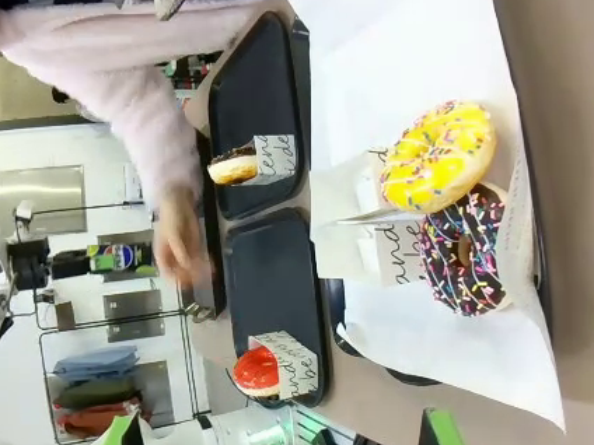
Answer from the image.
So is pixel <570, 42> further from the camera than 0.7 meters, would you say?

No.

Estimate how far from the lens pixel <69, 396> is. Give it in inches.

About 98.3 inches.

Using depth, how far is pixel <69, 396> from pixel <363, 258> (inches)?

It comes to 103.4 inches.

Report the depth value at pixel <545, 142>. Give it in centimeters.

Close to 32.0 centimeters.

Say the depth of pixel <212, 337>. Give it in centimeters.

That's 107.7 centimeters.

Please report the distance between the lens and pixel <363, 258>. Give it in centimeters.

That's 42.0 centimeters.

